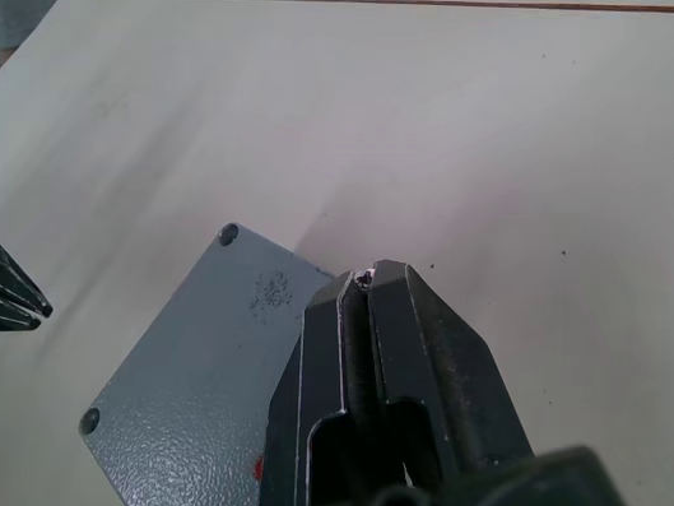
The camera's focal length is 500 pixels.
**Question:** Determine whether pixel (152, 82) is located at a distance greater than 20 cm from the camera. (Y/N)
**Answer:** Y

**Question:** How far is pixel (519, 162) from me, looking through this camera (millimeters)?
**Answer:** Roughly 183 mm

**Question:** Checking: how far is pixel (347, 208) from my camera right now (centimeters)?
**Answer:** Roughly 19.3 cm

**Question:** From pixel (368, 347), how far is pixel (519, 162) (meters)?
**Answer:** Roughly 0.132 m

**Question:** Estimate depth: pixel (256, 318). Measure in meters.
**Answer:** Roughly 0.121 m

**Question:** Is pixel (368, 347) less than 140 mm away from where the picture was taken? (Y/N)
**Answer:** Y

